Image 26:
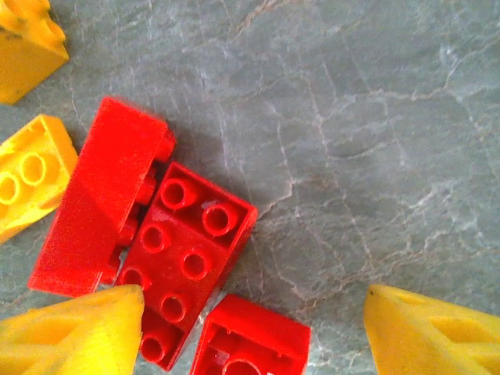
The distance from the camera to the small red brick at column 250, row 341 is 9.4 centimeters.
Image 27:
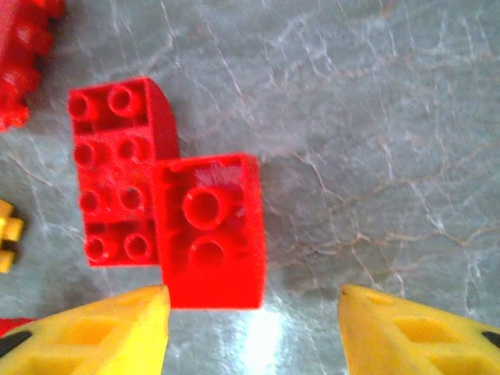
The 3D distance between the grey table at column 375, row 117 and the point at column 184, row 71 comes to 7.2 centimeters.
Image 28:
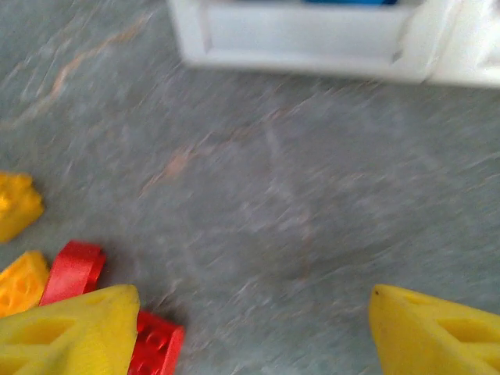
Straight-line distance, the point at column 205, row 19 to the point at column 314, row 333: 17.0 centimeters.
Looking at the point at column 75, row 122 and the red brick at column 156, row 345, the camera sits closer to the red brick at column 156, row 345.
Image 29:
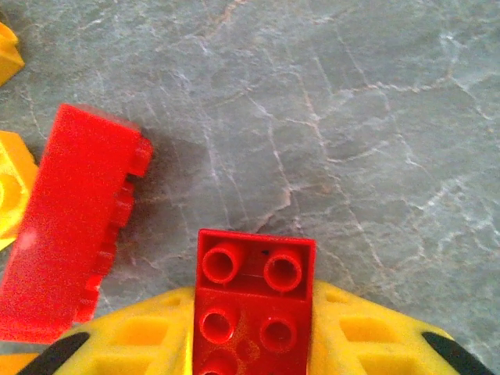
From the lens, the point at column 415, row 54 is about 9.0 centimeters away.
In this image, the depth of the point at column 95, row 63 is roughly 10.9 centimeters.
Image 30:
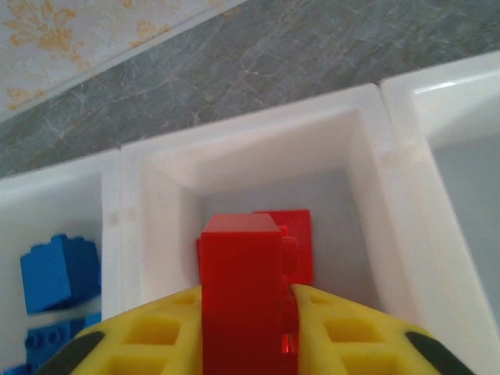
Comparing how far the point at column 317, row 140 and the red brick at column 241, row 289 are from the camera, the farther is the point at column 317, row 140.
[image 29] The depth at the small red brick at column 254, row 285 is 8.2 centimeters.
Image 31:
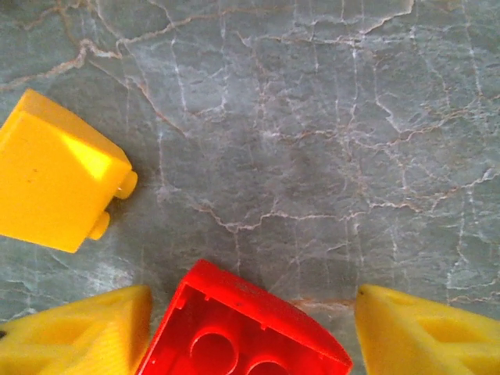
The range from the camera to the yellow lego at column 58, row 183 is 7.9 centimeters.
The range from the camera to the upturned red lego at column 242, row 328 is 8.3 centimeters.
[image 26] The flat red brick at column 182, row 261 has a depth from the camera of 9.4 centimeters.
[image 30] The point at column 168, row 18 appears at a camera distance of 28.4 centimeters.
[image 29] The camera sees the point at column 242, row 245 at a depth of 8.4 centimeters.
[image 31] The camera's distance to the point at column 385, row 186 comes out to 9.7 centimeters.
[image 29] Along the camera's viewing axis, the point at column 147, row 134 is 10.6 centimeters out.
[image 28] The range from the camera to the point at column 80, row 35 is 21.7 centimeters.
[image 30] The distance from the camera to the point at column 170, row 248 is 15.3 centimeters.
